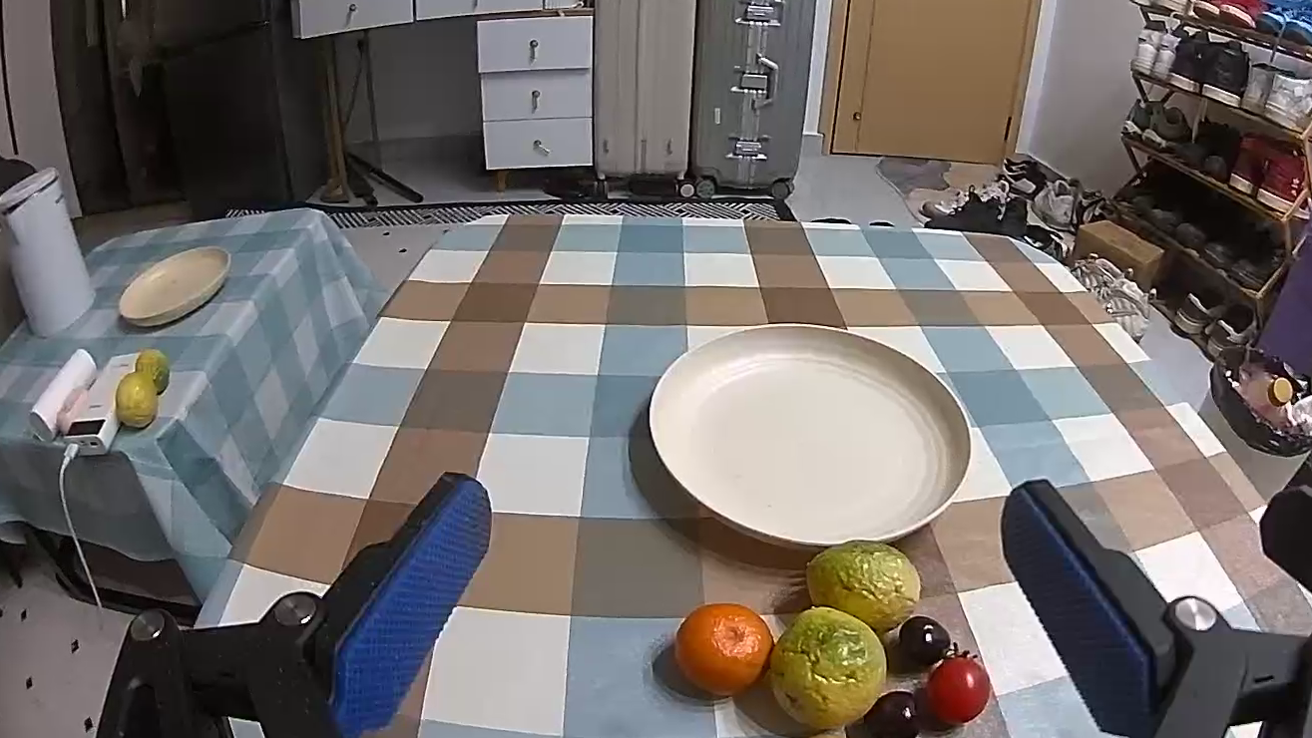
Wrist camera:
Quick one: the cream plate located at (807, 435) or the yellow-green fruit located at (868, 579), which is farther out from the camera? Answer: cream plate
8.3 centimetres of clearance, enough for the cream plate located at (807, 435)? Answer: No
